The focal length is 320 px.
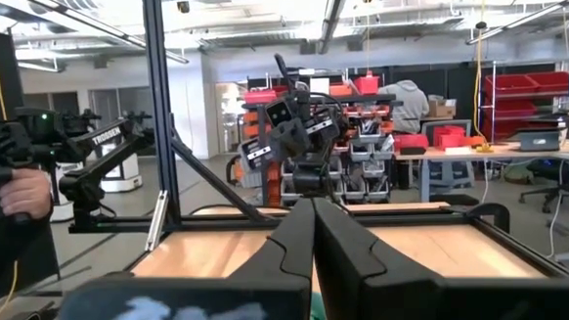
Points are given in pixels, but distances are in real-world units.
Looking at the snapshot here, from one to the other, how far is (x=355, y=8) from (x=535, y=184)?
3114mm

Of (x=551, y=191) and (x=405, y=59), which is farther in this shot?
(x=405, y=59)

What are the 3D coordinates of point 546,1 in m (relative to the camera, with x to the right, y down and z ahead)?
(3.411, -2.066, 4.133)

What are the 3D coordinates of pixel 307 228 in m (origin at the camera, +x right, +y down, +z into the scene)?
(0.006, 0.017, 0.079)

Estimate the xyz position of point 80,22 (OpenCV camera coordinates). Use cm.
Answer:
(-256.6, -173.6, 390.3)

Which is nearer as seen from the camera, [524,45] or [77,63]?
[524,45]

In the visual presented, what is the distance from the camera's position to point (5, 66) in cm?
211.6

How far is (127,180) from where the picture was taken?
433.3cm

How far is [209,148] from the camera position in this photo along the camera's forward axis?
4964 millimetres

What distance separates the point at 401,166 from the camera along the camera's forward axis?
3.099 m

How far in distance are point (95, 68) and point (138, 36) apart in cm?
90.7

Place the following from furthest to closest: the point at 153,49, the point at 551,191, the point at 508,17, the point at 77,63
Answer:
the point at 77,63
the point at 508,17
the point at 551,191
the point at 153,49

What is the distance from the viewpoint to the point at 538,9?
4.328m

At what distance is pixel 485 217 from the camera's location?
736 millimetres

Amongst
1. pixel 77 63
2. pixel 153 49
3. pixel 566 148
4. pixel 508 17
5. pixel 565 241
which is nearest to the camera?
pixel 153 49

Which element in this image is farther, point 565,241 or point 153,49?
point 565,241

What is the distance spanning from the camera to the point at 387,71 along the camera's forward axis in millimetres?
4522

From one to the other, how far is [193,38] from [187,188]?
229.7cm

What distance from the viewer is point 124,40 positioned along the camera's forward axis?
4542 millimetres

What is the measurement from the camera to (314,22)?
15.314 feet

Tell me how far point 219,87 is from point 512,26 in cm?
437.2

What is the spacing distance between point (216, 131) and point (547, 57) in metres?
4.975

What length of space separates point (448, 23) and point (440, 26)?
0.106 m
